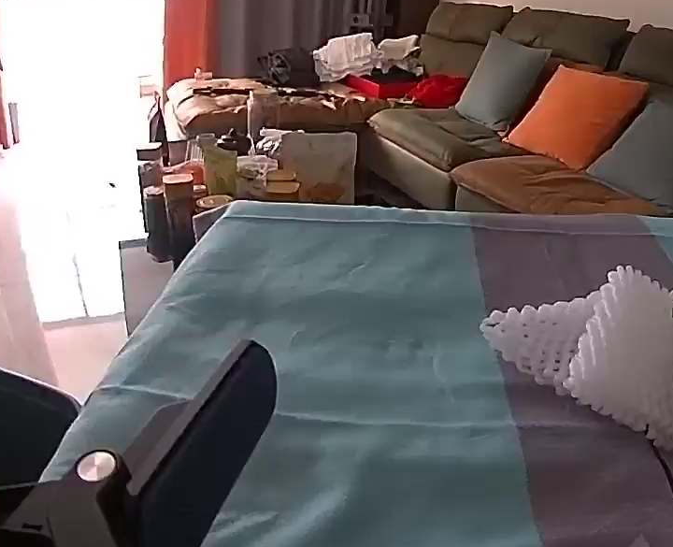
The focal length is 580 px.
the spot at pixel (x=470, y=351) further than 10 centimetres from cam Yes
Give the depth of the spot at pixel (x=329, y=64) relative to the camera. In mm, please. 3011 millimetres
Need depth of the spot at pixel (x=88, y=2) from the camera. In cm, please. 338.3 centimetres
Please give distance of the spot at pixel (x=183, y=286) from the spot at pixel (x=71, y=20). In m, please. 3.862 metres
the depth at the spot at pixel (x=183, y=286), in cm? 39.0 centimetres
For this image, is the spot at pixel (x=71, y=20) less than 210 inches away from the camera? Yes
